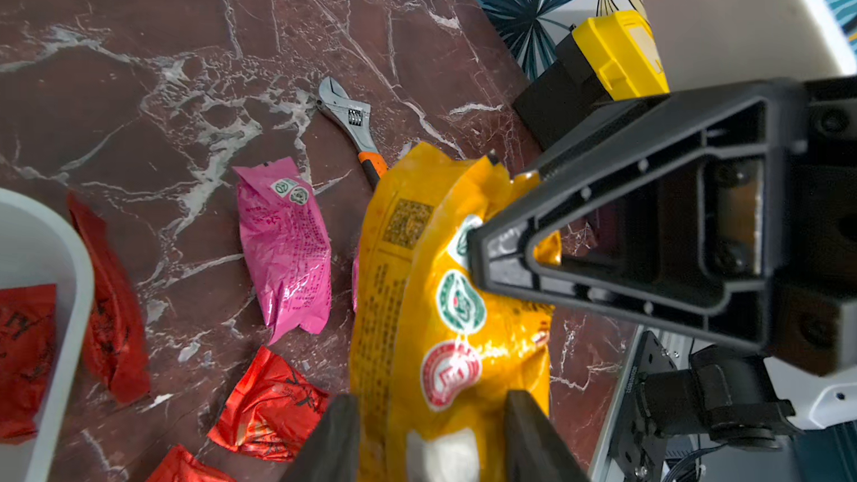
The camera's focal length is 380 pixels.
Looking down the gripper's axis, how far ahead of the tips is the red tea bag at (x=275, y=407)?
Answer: 3.6 inches
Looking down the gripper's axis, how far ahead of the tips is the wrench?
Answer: 12.3 inches
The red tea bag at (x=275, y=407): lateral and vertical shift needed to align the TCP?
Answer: left 3.8 inches / down 5.1 inches
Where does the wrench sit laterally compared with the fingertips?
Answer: left 3.1 inches
